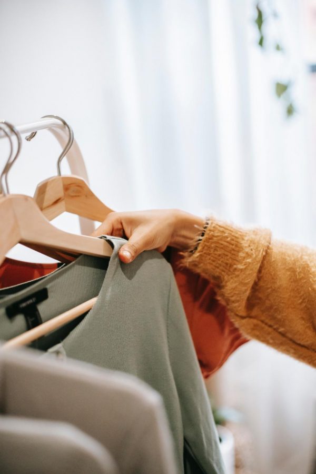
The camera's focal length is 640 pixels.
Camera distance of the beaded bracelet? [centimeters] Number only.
94.2
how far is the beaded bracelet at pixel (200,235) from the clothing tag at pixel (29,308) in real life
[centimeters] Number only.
28.6
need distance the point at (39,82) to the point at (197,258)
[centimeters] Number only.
43.2
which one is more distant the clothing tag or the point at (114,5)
point at (114,5)
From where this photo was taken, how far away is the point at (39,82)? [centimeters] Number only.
111.0
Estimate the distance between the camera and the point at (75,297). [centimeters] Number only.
83.1
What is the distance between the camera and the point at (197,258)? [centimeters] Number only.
93.7
